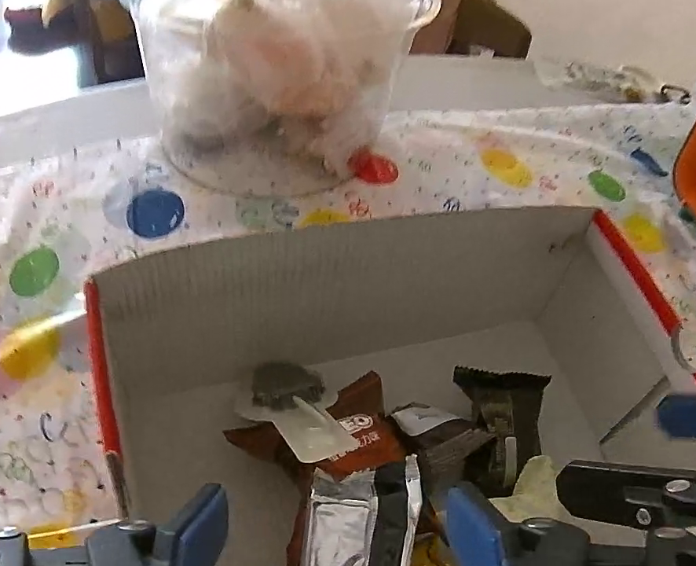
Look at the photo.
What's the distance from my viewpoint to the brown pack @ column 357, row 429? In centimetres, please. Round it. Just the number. 26
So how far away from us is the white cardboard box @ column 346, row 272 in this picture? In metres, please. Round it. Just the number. 0.30
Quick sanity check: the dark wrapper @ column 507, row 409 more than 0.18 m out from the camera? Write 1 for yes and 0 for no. 1
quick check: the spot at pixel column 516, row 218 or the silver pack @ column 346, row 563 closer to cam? silver pack @ column 346, row 563
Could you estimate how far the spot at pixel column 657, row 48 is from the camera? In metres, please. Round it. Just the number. 0.82
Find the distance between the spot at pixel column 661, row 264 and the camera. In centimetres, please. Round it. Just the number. 46
